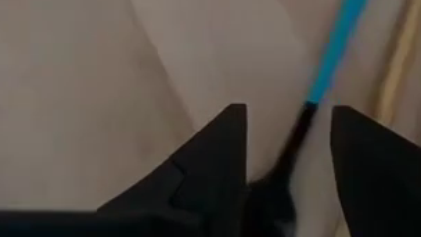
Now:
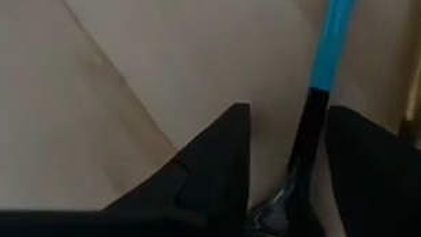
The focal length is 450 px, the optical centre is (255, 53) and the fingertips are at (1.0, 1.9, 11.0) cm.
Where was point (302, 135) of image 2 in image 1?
[296, 135]
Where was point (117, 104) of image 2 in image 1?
[156, 90]
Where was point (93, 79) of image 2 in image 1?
[141, 69]
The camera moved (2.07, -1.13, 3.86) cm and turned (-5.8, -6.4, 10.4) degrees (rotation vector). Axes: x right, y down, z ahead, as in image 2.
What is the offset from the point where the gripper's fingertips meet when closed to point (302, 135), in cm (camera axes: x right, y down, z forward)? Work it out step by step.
Same point in image 1: (296, 135)
Lens distortion: small
Corrected for the turn = (296, 135) rotated by (5.8, 6.4, -10.4) degrees = (357, 77)
Parallax in y = 77 − 135 = -58 px
Pixels from centre = 77 − 53 = 24 px
Depth = (focal length × move down − pixels from centre × move ahead) ÷ parallax = (450 × (-1.13) − 24 × 3.86) ÷ (-58) = (-508.5 − 92.64) ÷ (-58) = -601.14 ÷ (-58) = 10.4 cm
Right of the camera = (x − centre x) × depth ÷ focal length = (302 − 255) × 10.4 ÷ 450 = 1.1 cm
Down from the camera = (y − centre y) × depth ÷ focal length = (135 − 53) × 10.4 ÷ 450 = 1.9 cm
Offset = (right, down, depth) − fingertips = (1.1, 1.9, 10.4) − (1.0, 1.9, 11.0) = (0.1, 0.0, -0.6) cm
If I closed now, would that point be between the fingertips? yes
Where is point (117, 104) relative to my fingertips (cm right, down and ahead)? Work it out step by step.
Same point in image 1: (156, 90)
Lens distortion: small
Corrected for the turn = (156, 90) rotated by (5.8, 6.4, -10.4) degrees = (212, 57)
Parallax in x = 212 − 117 = 95 px
Pixels from centre = 212 − 255 = -43 px
Depth = (focal length × move right − pixels from centre × move ahead) ÷ parallax = (450 × 2.07 − (-43) × 3.86) ÷ 95 = (931.5 − (-165.98)) ÷ 95 = 1097.48 ÷ 95 = 11.6 cm
Right of the camera = (x − centre x) × depth ÷ focal length = (117 − 255) × 11.6 ÷ 450 = -3.6 cm
Down from the camera = (y − centre y) × depth ÷ focal length = (104 − 53) × 11.6 ÷ 450 = 1.3 cm
Offset = (right, down, depth) − fingertips = (-3.6, 1.3, 11.6) − (1.0, 1.9, 11.0) = (-4.6, -0.6, 0.6) cm
If I closed now, would that point be between the fingertips? maybe
